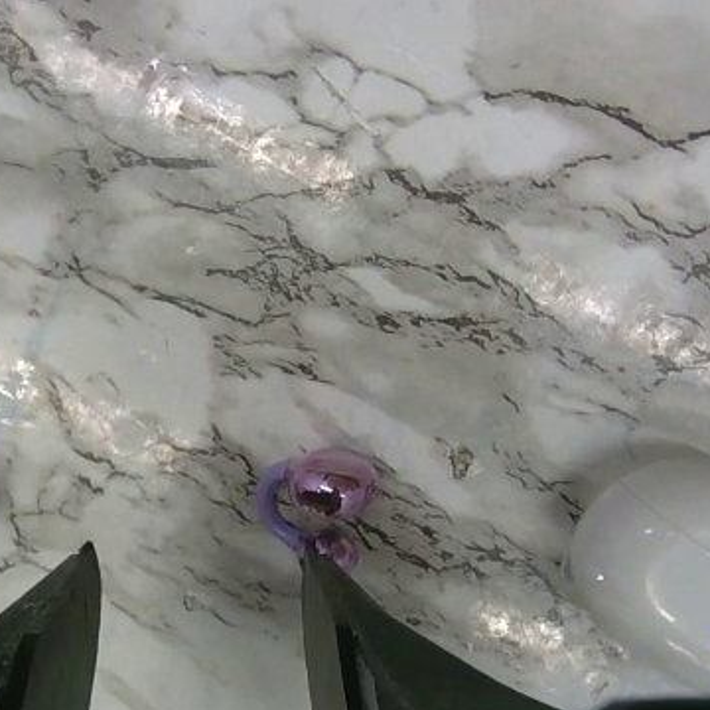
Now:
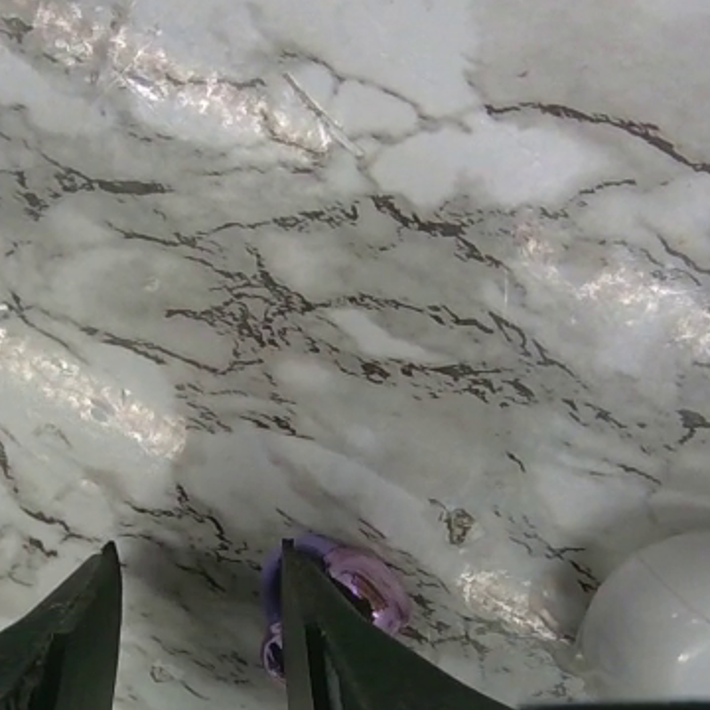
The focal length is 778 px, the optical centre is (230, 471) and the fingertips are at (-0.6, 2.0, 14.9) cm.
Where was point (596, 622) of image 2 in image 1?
[582, 546]
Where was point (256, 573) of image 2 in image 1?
[280, 507]
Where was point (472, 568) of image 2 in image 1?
[473, 501]
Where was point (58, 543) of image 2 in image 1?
[104, 480]
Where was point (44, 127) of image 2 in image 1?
[106, 111]
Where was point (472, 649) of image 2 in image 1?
[473, 576]
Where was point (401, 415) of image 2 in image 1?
[410, 361]
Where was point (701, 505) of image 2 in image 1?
[674, 441]
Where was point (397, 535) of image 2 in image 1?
[406, 470]
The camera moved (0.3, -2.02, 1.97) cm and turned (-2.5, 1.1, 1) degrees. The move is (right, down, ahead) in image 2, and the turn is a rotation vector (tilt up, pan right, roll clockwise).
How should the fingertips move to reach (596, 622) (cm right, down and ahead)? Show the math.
Same point in image 1: (582, 546)
Lens distortion: small
Corrected for the turn = (582, 546) rotated by (2.5, -1.1, -1) degrees = (564, 505)
Parallax in y = 505 - 622 = -117 px
Pixels from centre = 505 - 471 = 34 px
Depth = (focal length * move down - pixels from centre * move ahead) / parallax = (778 * (-2.02) - 34 * 1.97) / (-117) = (-1571.56 - 66.98) / (-117) = -1638.54 / (-117) = 14.0 cm
Right of the camera = (x - centre x) * depth / focal length = (596 - 230) * 14.0 / 778 = 6.6 cm
Down from the camera = (y - centre y) * depth / focal length = (622 - 471) * 14.0 / 778 = 2.7 cm
Offset = (right, down, depth) - fingertips = (6.6, 2.7, 14.0) - (-0.6, 2.0, 14.9) = (7.2, 0.7, -0.9) cm
Would the fingertips close on that exact spot? no
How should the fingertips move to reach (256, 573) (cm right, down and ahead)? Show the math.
Same point in image 1: (280, 507)
Lens distortion: small
Corrected for the turn = (280, 507) rotated by (2.5, -1.1, -1) degrees = (265, 472)
Parallax in y = 472 - 573 = -101 px
Pixels from centre = 472 - 471 = 1 px
Depth = (focal length * move down - pixels from centre * move ahead) / parallax = (778 * (-2.02) - 1 * 1.97) / (-101) = (-1571.56 - 1.97) / (-101) = -1573.53 / (-101) = 15.6 cm
Right of the camera = (x - centre x) * depth / focal length = (256 - 230) * 15.6 / 778 = 0.5 cm
Down from the camera = (y - centre y) * depth / focal length = (573 - 471) * 15.6 / 778 = 2.0 cm
Offset = (right, down, depth) - fingertips = (0.5, 2.0, 15.6) - (-0.6, 2.0, 14.9) = (1.1, 0.0, 0.7) cm
Would the fingertips close on that exact spot? yes
